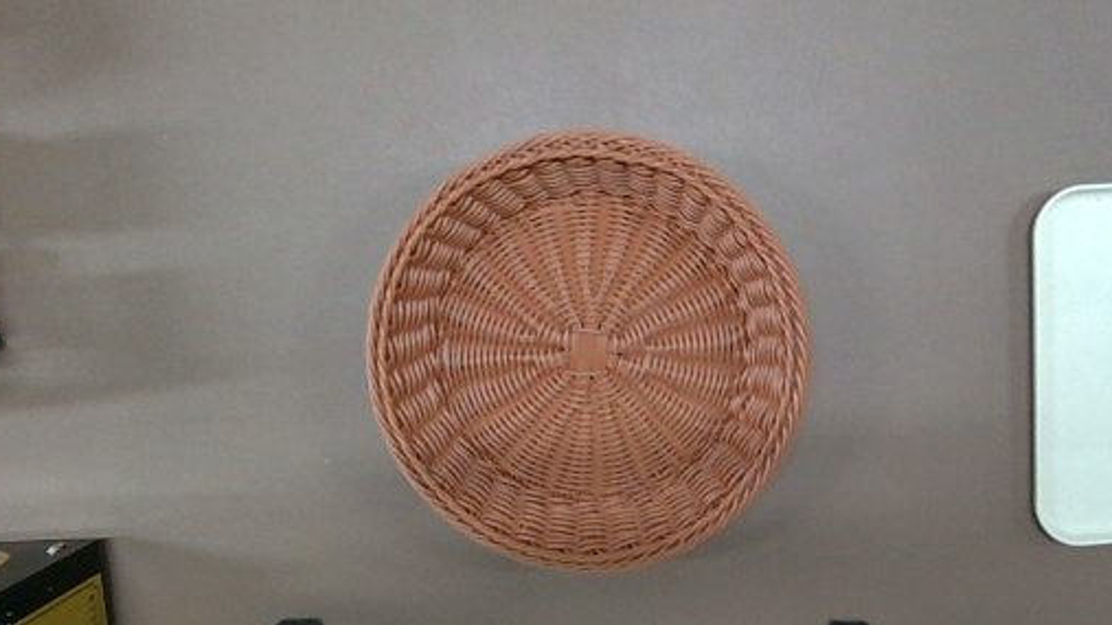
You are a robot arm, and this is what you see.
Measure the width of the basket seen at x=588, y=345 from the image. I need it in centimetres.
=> 29.0
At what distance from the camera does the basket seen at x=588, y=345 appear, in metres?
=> 0.604
